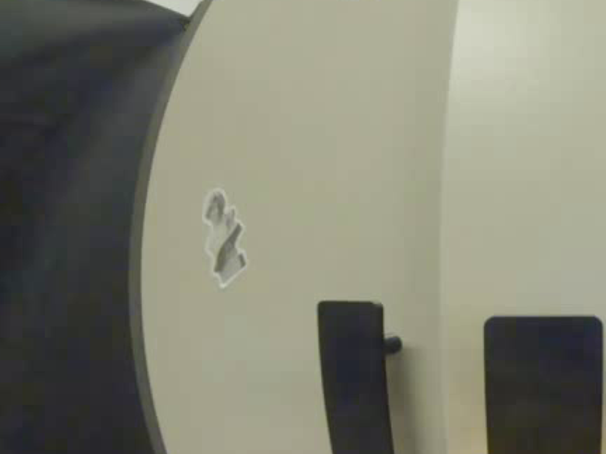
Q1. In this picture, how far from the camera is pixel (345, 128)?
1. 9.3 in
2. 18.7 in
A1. 1.

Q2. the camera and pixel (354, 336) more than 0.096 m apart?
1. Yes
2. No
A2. 1.

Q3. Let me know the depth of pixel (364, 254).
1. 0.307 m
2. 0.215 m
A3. 2.

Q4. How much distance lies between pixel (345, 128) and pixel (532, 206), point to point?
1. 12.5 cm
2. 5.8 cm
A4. 1.

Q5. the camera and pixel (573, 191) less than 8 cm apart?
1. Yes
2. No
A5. 2.

